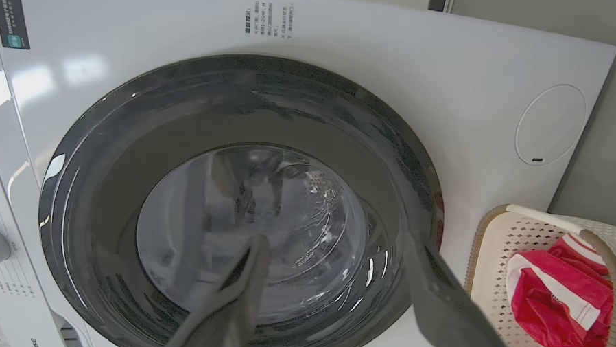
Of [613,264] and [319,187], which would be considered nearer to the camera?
[613,264]

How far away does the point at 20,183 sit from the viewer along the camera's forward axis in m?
0.401

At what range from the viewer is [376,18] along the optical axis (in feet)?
1.271

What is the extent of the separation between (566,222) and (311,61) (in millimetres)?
329

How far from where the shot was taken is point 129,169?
0.378 metres

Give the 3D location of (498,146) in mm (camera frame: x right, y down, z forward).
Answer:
(266, -38, 456)

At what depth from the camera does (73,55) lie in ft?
1.190

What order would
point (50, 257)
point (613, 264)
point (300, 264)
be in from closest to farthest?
1. point (613, 264)
2. point (50, 257)
3. point (300, 264)

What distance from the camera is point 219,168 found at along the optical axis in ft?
1.453

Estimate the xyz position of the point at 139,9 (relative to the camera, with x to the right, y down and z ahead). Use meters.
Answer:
(-0.165, -0.160, 0.357)

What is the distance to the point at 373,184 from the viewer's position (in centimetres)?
42.6

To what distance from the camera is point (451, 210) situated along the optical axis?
481 mm

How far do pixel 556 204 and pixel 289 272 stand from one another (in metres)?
0.449

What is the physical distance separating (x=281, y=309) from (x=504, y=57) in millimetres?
481

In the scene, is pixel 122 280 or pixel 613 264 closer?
pixel 613 264

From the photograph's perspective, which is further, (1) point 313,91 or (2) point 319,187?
(2) point 319,187

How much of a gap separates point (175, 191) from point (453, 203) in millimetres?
382

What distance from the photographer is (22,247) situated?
1.420ft

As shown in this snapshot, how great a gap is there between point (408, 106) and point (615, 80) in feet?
0.979

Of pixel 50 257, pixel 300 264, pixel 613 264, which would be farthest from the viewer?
pixel 300 264

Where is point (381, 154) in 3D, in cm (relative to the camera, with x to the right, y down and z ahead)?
(9.0, -2.3, 40.6)

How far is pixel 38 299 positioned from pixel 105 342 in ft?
0.381

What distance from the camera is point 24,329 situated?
0.491 meters
